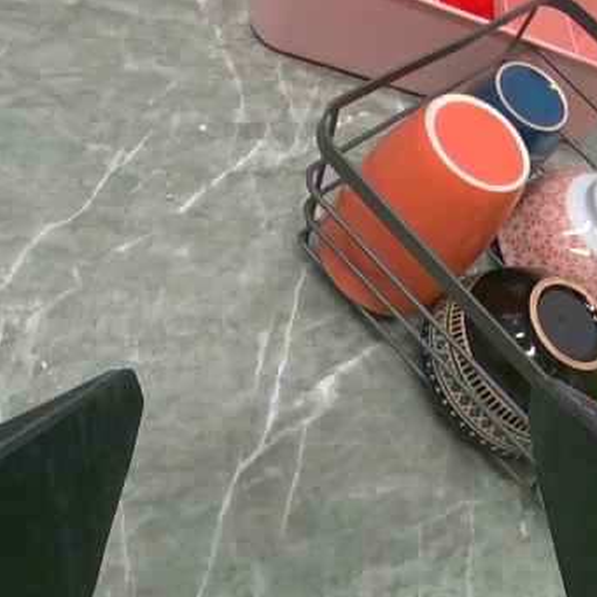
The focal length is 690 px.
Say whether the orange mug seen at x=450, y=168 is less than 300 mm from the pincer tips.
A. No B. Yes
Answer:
B. Yes
